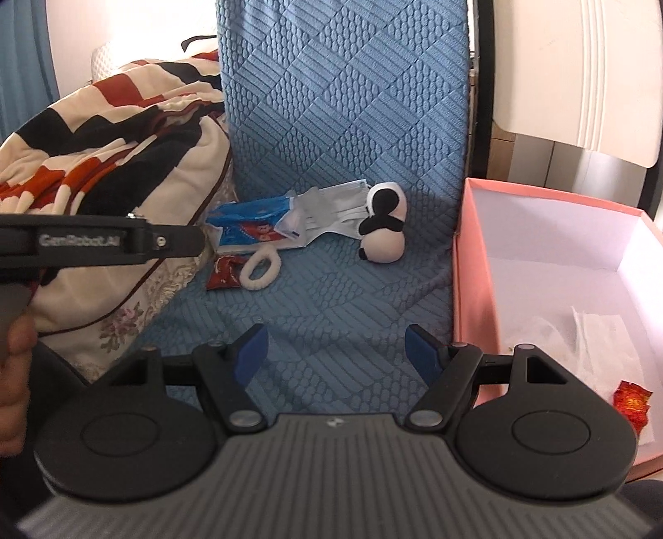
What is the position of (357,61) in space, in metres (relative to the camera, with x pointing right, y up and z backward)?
(0.026, 0.248, -0.341)

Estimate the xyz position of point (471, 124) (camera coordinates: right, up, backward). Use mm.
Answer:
(171, 167, -342)

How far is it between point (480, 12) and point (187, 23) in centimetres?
143.6

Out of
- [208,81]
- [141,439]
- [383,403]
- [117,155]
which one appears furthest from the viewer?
[208,81]

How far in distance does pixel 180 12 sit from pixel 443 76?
1.499 m

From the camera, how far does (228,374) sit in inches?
2.85

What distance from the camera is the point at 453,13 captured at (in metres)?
0.259

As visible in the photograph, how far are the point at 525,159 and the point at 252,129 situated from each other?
1.223 meters

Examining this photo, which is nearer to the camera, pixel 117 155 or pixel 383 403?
pixel 383 403

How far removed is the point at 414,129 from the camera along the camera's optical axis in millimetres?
368

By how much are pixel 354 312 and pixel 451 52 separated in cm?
33.4

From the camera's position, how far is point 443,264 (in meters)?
0.405

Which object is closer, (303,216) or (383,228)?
(383,228)

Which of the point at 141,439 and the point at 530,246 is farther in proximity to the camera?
the point at 530,246

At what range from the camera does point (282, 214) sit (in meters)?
0.426

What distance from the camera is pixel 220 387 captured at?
2.58 inches

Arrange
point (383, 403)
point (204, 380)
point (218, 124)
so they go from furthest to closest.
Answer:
point (218, 124) > point (383, 403) > point (204, 380)

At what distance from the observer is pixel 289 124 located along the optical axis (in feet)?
1.375

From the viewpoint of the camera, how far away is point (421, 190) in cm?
40.8

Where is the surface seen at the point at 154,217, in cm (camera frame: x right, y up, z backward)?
(-23.6, 4.9, -34.5)

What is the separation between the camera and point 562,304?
32.5 centimetres

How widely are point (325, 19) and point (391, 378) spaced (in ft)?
1.429
